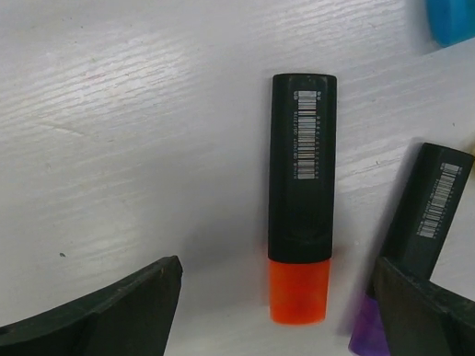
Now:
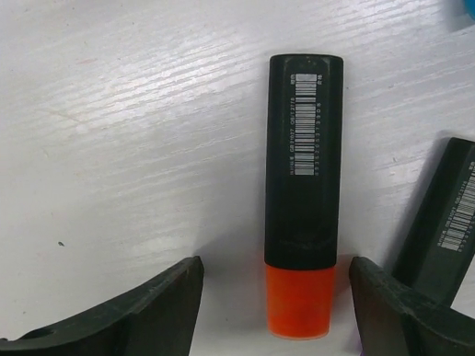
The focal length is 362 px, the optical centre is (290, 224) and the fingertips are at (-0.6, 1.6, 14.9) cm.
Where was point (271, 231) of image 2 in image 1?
[275, 229]
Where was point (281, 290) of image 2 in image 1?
[282, 282]
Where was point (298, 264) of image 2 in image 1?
[300, 258]
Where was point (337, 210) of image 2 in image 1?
[332, 208]
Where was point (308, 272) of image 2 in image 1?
[309, 264]
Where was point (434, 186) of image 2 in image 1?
[411, 184]
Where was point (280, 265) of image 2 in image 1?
[282, 260]
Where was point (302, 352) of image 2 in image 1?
[297, 336]
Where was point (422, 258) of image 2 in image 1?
[405, 246]
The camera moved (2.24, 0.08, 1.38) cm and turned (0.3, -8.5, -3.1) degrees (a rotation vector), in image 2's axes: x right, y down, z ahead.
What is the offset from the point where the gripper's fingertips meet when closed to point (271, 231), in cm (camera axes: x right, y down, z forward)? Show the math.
In image 1: (275, 229)
Lens distortion: small
Corrected for the turn = (275, 229) rotated by (-0.3, 8.5, 3.1) degrees = (329, 232)
Parallax in x = 329 - 271 = 58 px
Pixels from centre = 329 - 290 = 39 px
Depth = (focal length * move right - pixels from centre * move ahead) / parallax = (362 * 2.24 - 39 * 1.38) / 58 = (810.88 - 53.82) / 58 = 757.06 / 58 = 13.1 cm
Right of the camera = (x - centre x) * depth / focal length = (271 - 290) * 13.1 / 362 = -0.7 cm
Down from the camera = (y - centre y) * depth / focal length = (231 - 224) * 13.1 / 362 = 0.3 cm
From the fingertips = (right, down, depth) - fingertips = (-0.7, 0.3, 13.1) - (-0.6, 1.6, 14.9) = (-0.1, -1.3, -1.8) cm
Would closing now pinch that exact spot? no
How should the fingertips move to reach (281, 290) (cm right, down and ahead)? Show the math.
In image 1: (282, 282)
Lens distortion: small
Corrected for the turn = (282, 282) rotated by (-0.3, 8.5, 3.1) degrees = (333, 285)
Parallax in x = 333 - 281 = 52 px
Pixels from centre = 333 - 290 = 43 px
Depth = (focal length * move right - pixels from centre * move ahead) / parallax = (362 * 2.24 - 43 * 1.38) / 52 = (810.88 - 59.34) / 52 = 751.54 / 52 = 14.5 cm
Right of the camera = (x - centre x) * depth / focal length = (281 - 290) * 14.5 / 362 = -0.4 cm
Down from the camera = (y - centre y) * depth / focal length = (290 - 224) * 14.5 / 362 = 2.6 cm
From the fingertips = (right, down, depth) - fingertips = (-0.4, 2.6, 14.5) - (-0.6, 1.6, 14.9) = (0.2, 1.0, -0.4) cm
Would closing now pinch that exact spot? yes
